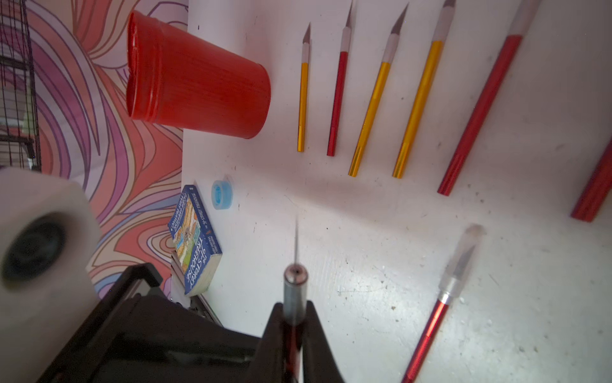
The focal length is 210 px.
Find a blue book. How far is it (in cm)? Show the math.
Location: (198, 249)
Edge pixels: (182, 190), (207, 288)
Apparent span = √((207 - 182)² + (288 - 190)²) = 101 px
Real span ≈ 21.8 cm
Distance from the camera = focal length × real span / apparent span = 210 × 21.8 / 101 = 45.3 cm
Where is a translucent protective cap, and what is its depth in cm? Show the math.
Location: (460, 265)
Edge pixels: (448, 294), (475, 224)
Apparent span = √((475 - 448)² + (294 - 224)²) = 75 px
Real span ≈ 5.1 cm
Distance from the camera = focal length × real span / apparent span = 210 × 5.1 / 75 = 14.3 cm
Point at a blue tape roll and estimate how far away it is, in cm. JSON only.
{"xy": [222, 188], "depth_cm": 38.5}
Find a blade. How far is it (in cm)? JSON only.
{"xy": [396, 28], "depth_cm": 17.7}
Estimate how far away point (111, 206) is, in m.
0.564
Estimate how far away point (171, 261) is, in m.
0.685
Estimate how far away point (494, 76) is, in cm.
13.3
